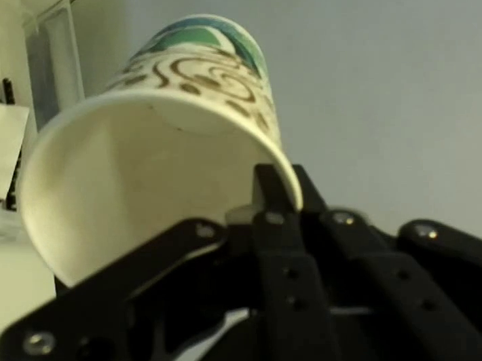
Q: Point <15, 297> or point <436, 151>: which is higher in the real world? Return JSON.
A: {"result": "point <436, 151>"}
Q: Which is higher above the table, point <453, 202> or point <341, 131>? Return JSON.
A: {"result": "point <453, 202>"}
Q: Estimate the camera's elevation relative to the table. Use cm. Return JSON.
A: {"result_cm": 44.3}
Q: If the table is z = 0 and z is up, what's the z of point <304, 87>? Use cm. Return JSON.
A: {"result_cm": 32.6}
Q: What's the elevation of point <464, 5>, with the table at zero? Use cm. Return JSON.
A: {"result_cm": 49.1}
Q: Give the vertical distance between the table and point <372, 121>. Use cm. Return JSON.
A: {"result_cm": 37.7}
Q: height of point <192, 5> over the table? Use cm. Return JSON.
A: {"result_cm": 22.4}
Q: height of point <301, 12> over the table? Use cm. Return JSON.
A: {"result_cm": 35.2}
